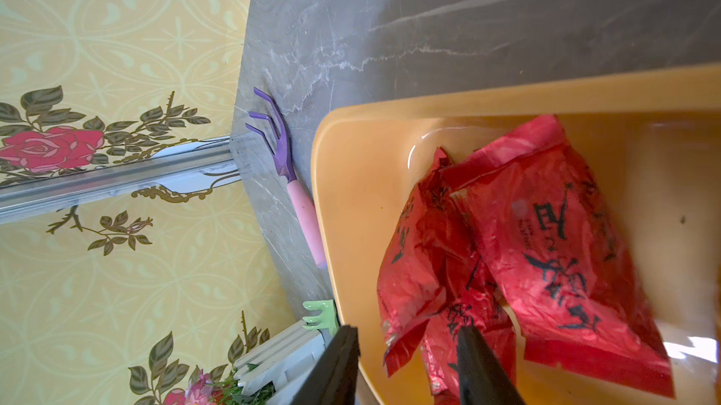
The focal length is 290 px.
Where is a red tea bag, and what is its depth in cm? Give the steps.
Location: (526, 194)
Opposite edges: (508, 301), (626, 247)
Span in pixels = √((626 - 508)² + (301 - 247)²) = 130 px
Physical span ≈ 4.5 cm
Distance = focal length × physical span / span in pixels = 290 × 4.5 / 130 = 10.0 cm
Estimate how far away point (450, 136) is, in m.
0.160
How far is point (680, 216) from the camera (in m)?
0.098
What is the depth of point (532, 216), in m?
0.104
